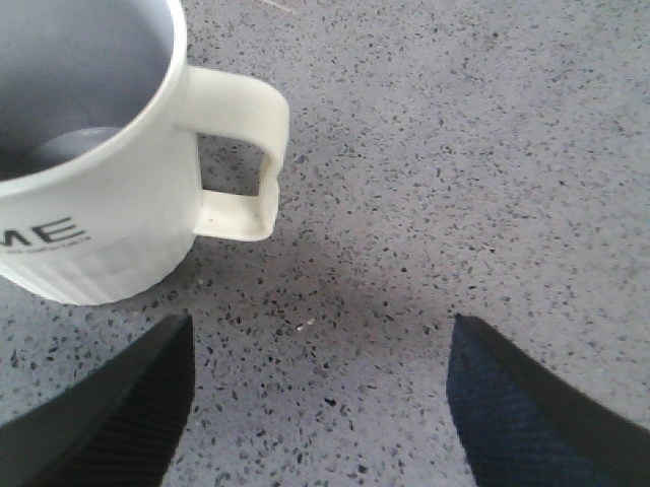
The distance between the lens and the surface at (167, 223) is 15.7 cm.
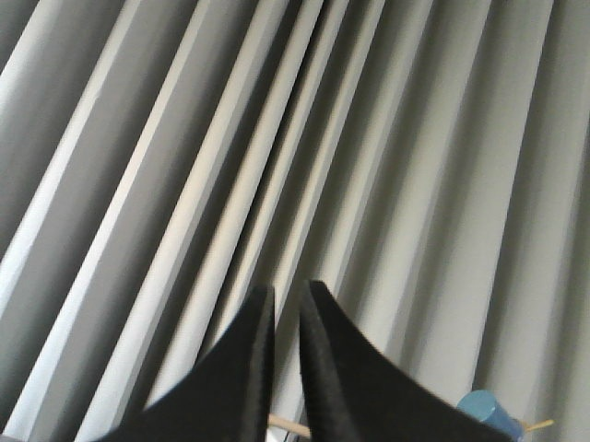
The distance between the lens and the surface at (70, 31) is 82.6 cm.
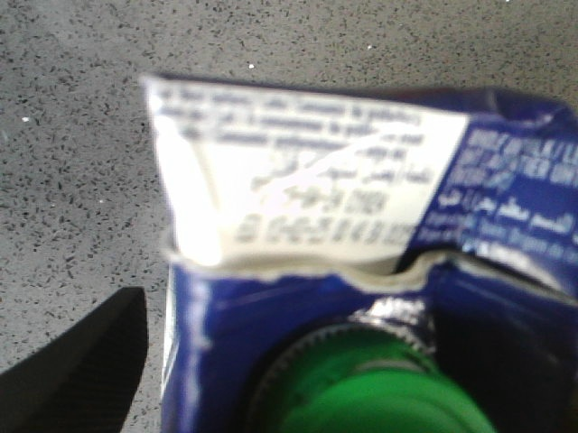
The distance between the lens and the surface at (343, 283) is 9.5 cm.
